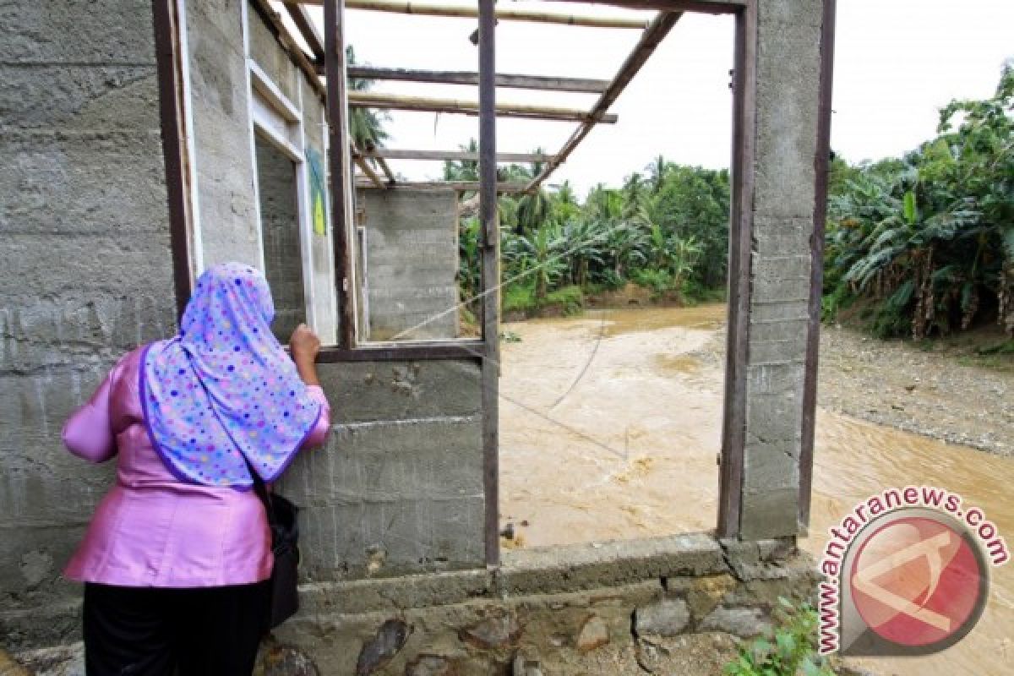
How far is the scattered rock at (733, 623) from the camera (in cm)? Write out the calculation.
Edge pixels: (701, 621), (768, 623)
Real span ~ 33.0 cm
Apparent span = sqrt((768 - 701)**2 + (623 - 621)**2) = 67 px
Focal length ~ 520 px
Depth = focal length * real span / apparent span = 520 * 33.0 / 67 = 256.1 cm
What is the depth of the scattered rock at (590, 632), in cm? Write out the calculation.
Edge pixels: (592, 616), (592, 649)
Real span ~ 15.4 cm
Apparent span = 649 - 616 = 33 px
Depth = focal length * real span / apparent span = 520 * 15.4 / 33 = 242.7 cm
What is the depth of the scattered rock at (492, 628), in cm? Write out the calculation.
Edge pixels: (459, 635), (518, 628)
Real span ~ 26.9 cm
Apparent span = sqrt((518 - 459)**2 + (635 - 628)**2) = 59 px
Depth = focal length * real span / apparent span = 520 * 26.9 / 59 = 237.1 cm
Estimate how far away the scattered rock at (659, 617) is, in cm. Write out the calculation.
Edge pixels: (634, 616), (690, 616)
Real span ~ 26.8 cm
Apparent span = 690 - 634 = 56 px
Depth = focal length * real span / apparent span = 520 * 26.8 / 56 = 248.9 cm
